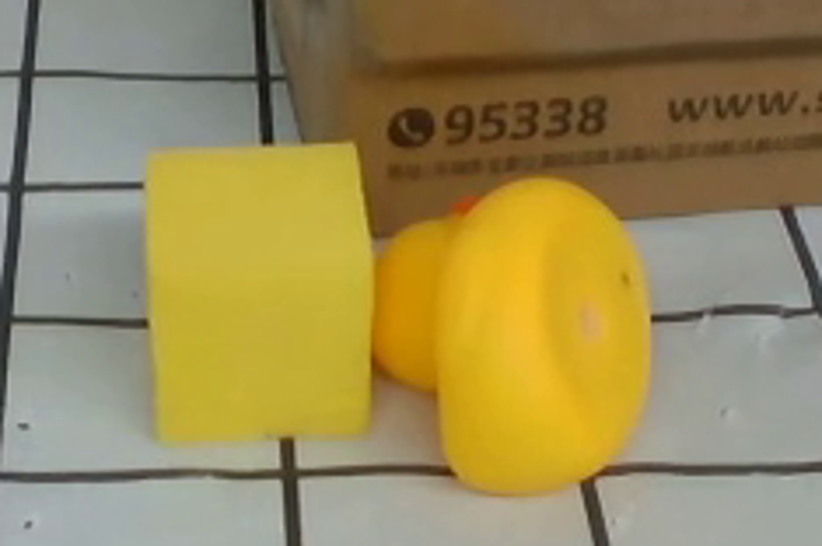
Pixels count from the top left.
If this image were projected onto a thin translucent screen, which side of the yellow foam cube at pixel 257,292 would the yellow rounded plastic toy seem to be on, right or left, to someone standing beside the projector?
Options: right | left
right
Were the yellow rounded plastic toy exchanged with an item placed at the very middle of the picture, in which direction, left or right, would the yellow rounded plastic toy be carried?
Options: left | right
left
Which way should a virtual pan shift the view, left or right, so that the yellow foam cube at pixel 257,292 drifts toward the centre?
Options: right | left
left
